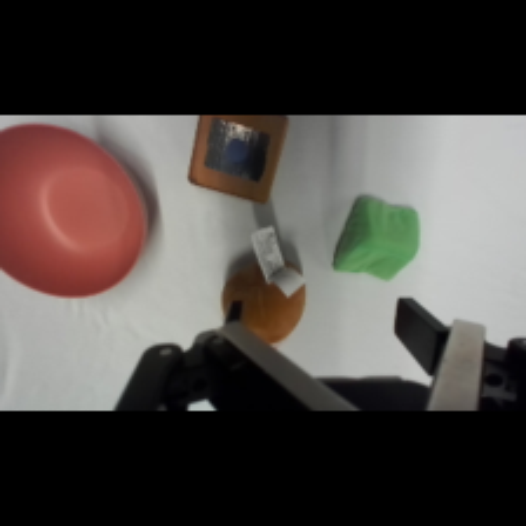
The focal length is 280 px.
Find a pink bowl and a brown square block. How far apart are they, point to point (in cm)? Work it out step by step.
Pink bowl: at (73, 224), depth ≈ 33.8 cm
Brown square block: at (238, 156), depth ≈ 28.9 cm
Offset in the image plane ≈ 21.0 cm
Depth offset = 33.8 - 28.9 = 4.9 cm
Distance = √(offset in the image plane² + depth offset²) = √(21.0² + 4.9²) = 21.6 cm
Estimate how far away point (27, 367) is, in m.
0.401
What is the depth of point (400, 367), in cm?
42.1
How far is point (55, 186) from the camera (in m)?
0.323
